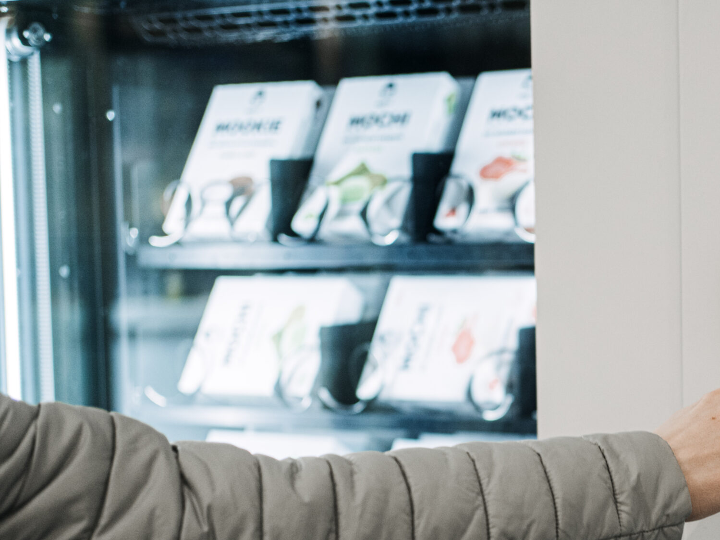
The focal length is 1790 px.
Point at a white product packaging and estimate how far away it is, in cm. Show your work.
Pixel: (264, 335)
Edge pixels: (178, 384), (356, 288)
Size in pixels = sqrt((356 - 178)**2 + (384 - 288)**2) = 202 px
Physical size ~ 19.1 cm
Depth = focal length * physical size / size in pixels = 1790 * 19.1 / 202 = 169.3 cm
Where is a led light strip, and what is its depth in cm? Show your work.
Pixel: (41, 234)
Edge pixels: (36, 52), (48, 401)
Size in pixels = sqrt((48 - 36)**2 + (401 - 52)**2) = 349 px
Physical size ~ 32.2 cm
Depth = focal length * physical size / size in pixels = 1790 * 32.2 / 349 = 165.2 cm
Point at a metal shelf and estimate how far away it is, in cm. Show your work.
Pixel: (326, 419)
Edge pixels: (134, 412), (536, 427)
Size in pixels = sqrt((536 - 134)**2 + (427 - 412)**2) = 402 px
Physical size ~ 35.6 cm
Depth = focal length * physical size / size in pixels = 1790 * 35.6 / 402 = 158.5 cm
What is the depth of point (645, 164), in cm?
121.5
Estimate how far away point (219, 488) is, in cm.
102.2
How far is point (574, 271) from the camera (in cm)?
124.1
